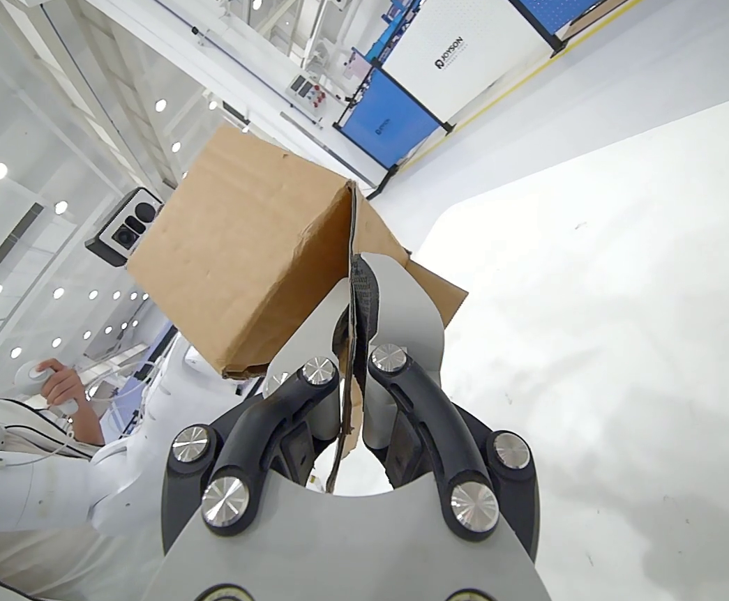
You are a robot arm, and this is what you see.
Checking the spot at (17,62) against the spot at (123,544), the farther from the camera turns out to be the spot at (17,62).
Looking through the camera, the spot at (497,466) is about 7.2 centimetres away.
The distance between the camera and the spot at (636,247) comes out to 31.1 centimetres.
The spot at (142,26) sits 296.5 centimetres from the camera.
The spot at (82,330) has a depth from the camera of 529.2 centimetres.
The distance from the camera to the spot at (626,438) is 23.9 centimetres.
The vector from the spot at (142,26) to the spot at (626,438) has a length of 451.9 centimetres.
